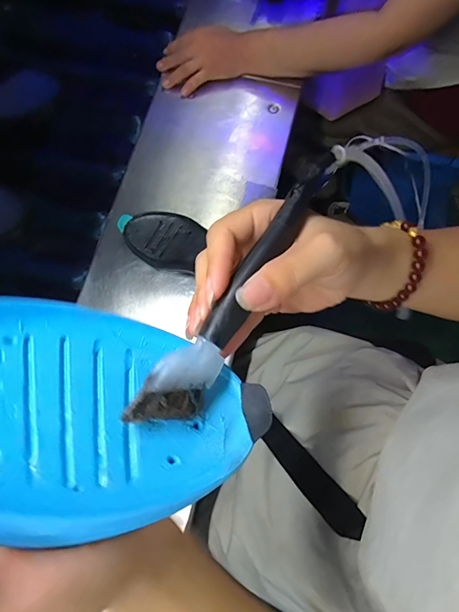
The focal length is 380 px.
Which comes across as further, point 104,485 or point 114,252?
point 114,252

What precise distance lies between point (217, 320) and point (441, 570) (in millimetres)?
168

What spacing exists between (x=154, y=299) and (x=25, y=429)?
395 millimetres

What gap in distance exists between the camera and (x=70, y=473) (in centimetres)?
15.9

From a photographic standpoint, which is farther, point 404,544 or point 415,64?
point 415,64

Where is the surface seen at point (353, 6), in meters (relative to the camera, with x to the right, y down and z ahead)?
(0.230, -0.553, 0.709)

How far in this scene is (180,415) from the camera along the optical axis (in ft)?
0.599

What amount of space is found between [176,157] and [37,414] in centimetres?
53.8

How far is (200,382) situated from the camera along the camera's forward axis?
0.194 m

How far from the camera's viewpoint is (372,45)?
1.903 feet

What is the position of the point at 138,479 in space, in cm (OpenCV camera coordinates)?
(-4.0, 7.6, 16.9)

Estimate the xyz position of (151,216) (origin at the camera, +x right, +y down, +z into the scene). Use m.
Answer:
(-0.115, -0.133, 0.572)

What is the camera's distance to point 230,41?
0.614 m

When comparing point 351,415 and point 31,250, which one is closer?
point 351,415

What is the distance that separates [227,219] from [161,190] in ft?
1.445

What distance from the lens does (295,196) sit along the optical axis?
20.6cm

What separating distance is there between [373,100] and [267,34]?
287mm

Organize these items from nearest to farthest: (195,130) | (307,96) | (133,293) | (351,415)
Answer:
(351,415), (133,293), (195,130), (307,96)

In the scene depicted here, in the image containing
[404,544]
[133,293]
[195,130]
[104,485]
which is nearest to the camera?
[104,485]

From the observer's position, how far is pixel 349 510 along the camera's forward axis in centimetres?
34.5

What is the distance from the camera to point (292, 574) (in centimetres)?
43.0

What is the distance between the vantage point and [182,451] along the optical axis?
184 mm
